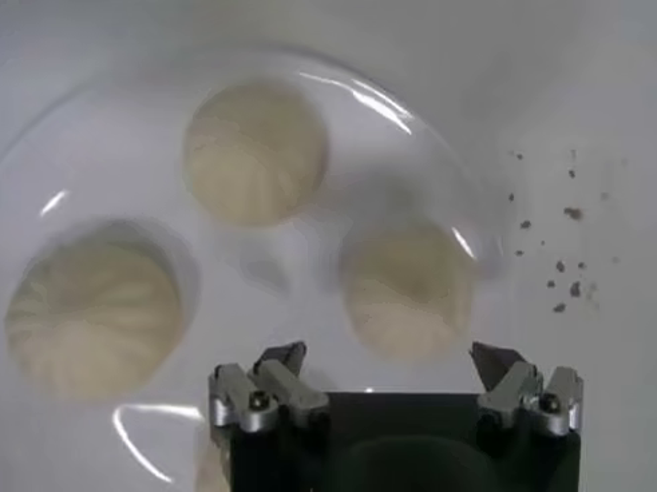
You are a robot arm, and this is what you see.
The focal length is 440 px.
distance from camera to the spot at pixel 60,352 ... 10 inches
camera-to-spot at pixel 339,187 distance ... 11 inches
the baozi at 408,289 camera depth ... 11 inches
